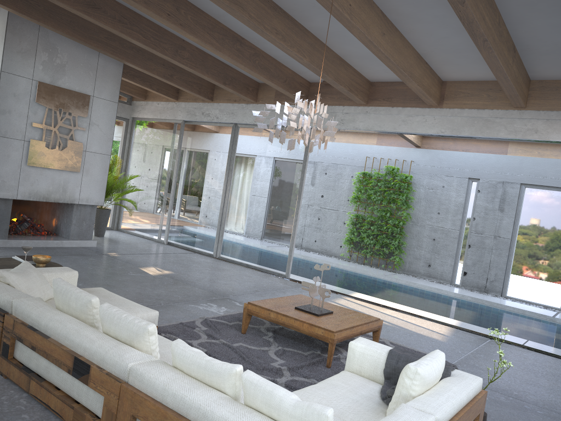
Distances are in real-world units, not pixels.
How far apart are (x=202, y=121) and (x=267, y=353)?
6.63 metres

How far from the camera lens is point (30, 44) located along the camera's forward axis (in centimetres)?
756

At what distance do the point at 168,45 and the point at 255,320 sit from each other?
4.44 metres

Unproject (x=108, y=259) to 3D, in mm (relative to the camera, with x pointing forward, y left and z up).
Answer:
(7983, 2831, -806)

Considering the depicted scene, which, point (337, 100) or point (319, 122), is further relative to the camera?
point (337, 100)

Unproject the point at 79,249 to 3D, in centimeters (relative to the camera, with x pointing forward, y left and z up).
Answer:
(851, 353, -68)

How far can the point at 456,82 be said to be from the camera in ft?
23.1

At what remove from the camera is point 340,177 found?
42.6 ft

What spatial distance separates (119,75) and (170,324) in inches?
219

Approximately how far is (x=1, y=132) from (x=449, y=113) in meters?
6.73

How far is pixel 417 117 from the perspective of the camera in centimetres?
737

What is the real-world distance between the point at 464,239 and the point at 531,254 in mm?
1409

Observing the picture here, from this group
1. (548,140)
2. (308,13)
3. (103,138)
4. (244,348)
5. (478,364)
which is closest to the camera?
(244,348)

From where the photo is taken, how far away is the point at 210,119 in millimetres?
10006

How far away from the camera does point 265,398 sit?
2.24 metres

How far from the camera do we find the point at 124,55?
26.9 ft

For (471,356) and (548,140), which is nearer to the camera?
(471,356)

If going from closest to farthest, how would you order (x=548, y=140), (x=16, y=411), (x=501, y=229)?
(x=16, y=411) → (x=548, y=140) → (x=501, y=229)

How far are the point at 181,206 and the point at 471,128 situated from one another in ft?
20.4

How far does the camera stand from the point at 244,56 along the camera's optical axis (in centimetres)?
713

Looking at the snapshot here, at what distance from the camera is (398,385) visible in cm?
291

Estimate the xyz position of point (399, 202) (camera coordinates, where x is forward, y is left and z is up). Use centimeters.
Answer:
(1172, -286, 20)
